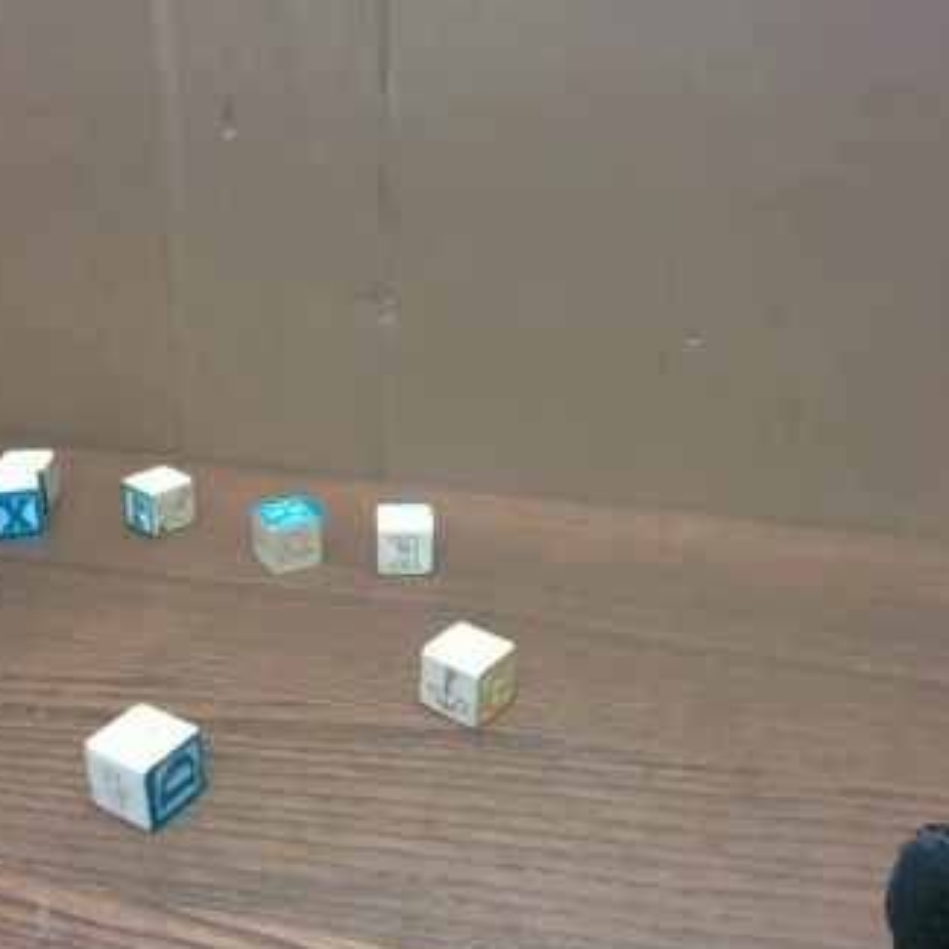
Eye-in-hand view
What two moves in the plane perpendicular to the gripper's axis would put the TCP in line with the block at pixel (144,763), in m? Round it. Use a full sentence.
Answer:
To line the gripper up with the block at pixel (144,763) in its own frame, it should move 0.11m left and 0.15m down.
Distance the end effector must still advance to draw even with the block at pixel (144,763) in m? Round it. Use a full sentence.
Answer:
The approach-axis offset between the TCP and the block at pixel (144,763) is 0.20m.
